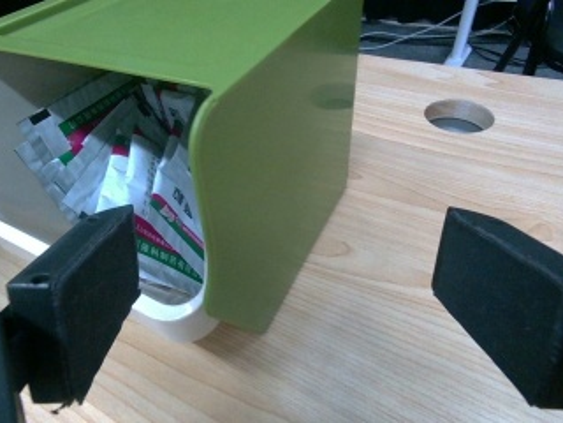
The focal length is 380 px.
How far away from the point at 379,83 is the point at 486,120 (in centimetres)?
9.6

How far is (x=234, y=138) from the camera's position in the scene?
10.7 centimetres

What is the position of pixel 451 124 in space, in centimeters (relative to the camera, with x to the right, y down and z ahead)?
(14.1, -7.3, 33.4)

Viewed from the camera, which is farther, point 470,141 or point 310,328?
point 470,141

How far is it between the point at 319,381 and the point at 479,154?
197mm

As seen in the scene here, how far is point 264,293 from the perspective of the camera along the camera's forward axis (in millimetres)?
166

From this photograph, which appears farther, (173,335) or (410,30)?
(410,30)

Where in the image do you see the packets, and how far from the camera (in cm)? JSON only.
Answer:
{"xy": [131, 166], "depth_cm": 16.3}

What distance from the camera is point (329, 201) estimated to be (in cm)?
22.8

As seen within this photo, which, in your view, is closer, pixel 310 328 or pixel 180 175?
pixel 180 175

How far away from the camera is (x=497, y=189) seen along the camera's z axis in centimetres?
25.2

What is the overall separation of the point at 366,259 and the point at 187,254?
104 mm

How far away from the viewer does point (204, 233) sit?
0.357 ft

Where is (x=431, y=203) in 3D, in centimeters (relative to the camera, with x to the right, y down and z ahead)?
(9.2, -0.5, 24.5)

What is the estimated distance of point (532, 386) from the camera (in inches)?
2.85

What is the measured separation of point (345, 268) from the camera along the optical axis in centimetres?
21.3

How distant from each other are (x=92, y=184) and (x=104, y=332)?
0.121 meters

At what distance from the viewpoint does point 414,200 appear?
0.249 metres
